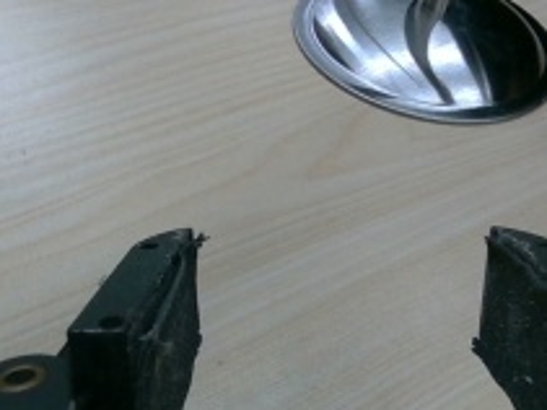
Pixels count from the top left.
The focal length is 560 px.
Input: Quick one: depth of pixel (102, 146)? Tell me briefly.
Output: The range from the camera to pixel (102, 146) is 0.229 m.
Input: Can you tell if pixel (71, 24) is more than 0.2 m away from the camera?
Output: Yes
Input: Guess how far pixel (340, 307) is from the lens. Tell me briefly.
Output: The distance between the lens and pixel (340, 307) is 0.187 m.
Input: What's the distance to pixel (353, 286) from the camera position? Use a full sentence.
Output: The distance between the camera and pixel (353, 286) comes out to 0.194 m.
Input: what depth is pixel (146, 76) at
Tell me briefly.
Output: Pixel (146, 76) has a depth from the camera of 0.265 m.
